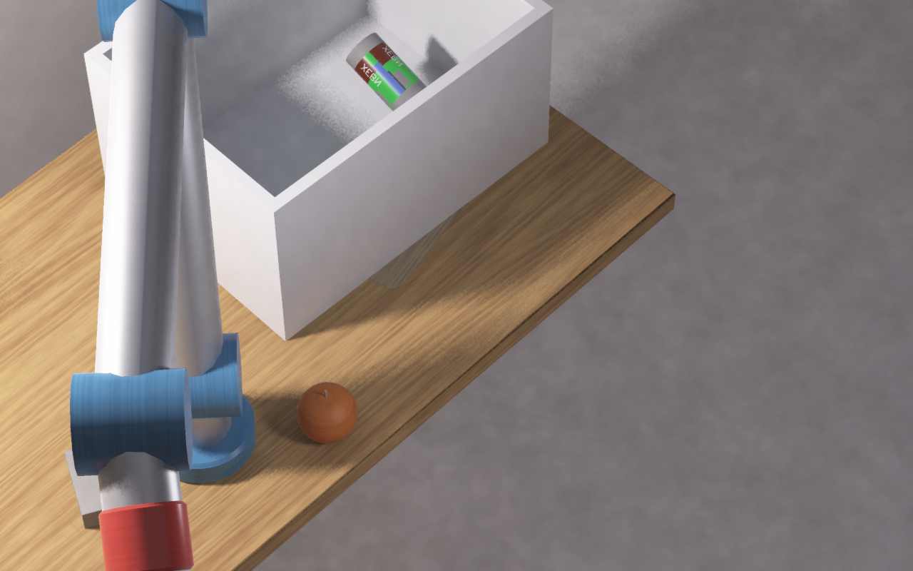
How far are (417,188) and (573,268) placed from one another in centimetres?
19.5

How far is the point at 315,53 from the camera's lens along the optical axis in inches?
121.17

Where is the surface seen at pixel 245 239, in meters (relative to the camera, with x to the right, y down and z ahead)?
(-0.219, -0.048, 2.750)

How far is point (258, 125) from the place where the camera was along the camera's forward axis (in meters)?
3.011

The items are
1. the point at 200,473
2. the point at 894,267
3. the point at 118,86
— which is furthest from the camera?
the point at 894,267

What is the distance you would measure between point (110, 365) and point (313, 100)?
0.914m

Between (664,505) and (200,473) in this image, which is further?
(664,505)

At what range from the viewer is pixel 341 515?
3.495 m

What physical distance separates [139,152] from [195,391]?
0.427 meters

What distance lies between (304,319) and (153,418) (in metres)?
0.704

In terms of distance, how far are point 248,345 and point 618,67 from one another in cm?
129.5

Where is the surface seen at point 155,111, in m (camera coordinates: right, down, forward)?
(-0.259, -0.150, 2.276)

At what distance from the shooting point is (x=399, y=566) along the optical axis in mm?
3447

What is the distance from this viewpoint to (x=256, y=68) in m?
3.014

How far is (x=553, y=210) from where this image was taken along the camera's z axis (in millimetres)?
2939

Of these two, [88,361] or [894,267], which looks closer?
[88,361]

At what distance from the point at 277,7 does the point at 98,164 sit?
0.268 metres

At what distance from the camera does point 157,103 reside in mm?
2281

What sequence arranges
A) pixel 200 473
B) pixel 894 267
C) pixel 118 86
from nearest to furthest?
pixel 118 86
pixel 200 473
pixel 894 267

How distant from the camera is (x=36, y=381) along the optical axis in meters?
2.801

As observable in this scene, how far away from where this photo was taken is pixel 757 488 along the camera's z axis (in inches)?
138.50

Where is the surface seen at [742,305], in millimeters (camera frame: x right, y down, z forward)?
(401, 27, 3702)
